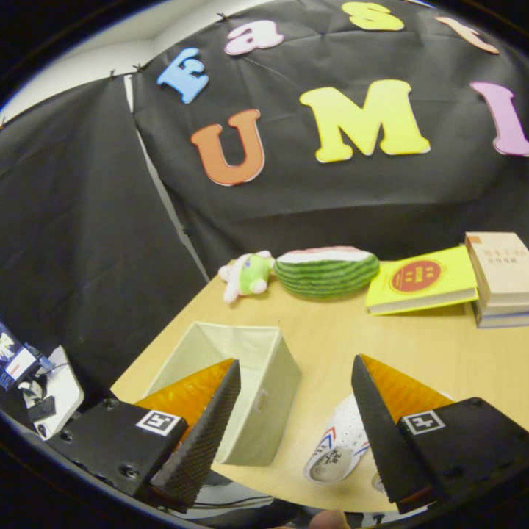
1. Based on this photo, what's the distance between the striped green cushion at (x=327, y=272) and the flat yellow book at (x=422, y=279) (metres)? Leave out the unit.
0.235
2. Okay, the striped green cushion versus the pale wooden tabletop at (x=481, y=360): which one's closer to the camera?
pale wooden tabletop
3. Looking at this picture, how long is the striped green cushion (metres)? Leave out the unit.
0.283
4. depth from camera for the flat yellow book
Measure in metres. Leave out the unit.
0.511
